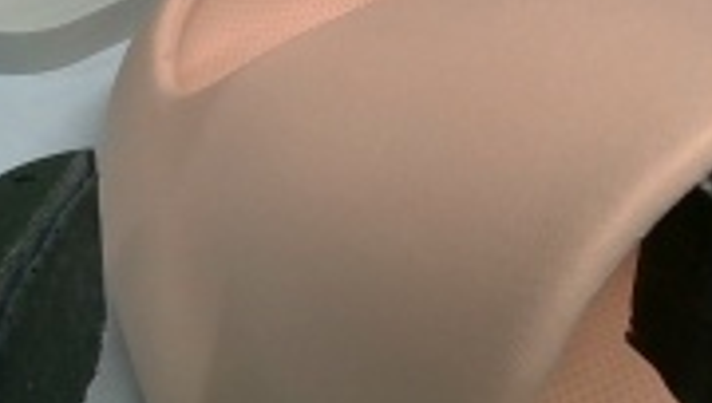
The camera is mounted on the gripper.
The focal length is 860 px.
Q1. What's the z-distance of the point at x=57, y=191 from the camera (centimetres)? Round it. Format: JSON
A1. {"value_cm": 9}

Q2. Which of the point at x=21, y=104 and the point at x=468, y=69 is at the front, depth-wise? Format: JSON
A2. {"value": "point at x=468, y=69"}

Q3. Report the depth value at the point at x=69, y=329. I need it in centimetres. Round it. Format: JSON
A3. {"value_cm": 9}

